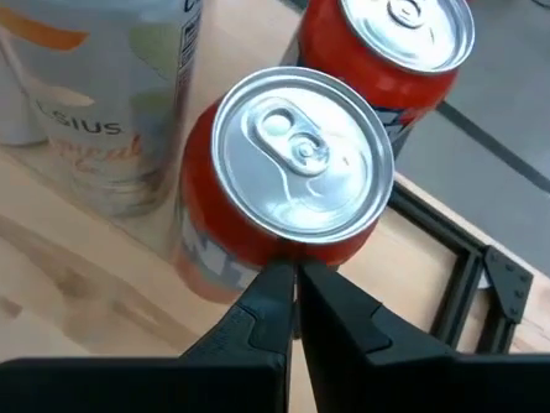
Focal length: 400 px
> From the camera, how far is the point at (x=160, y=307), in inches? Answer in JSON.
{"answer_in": 13.4}
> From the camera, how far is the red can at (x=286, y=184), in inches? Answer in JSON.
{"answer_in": 4.3}
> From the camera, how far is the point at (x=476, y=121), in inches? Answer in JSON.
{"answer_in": 66.5}
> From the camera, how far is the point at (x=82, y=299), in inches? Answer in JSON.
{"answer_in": 12.8}
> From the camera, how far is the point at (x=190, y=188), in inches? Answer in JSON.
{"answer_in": 4.6}
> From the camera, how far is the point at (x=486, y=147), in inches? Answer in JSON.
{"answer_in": 65.4}
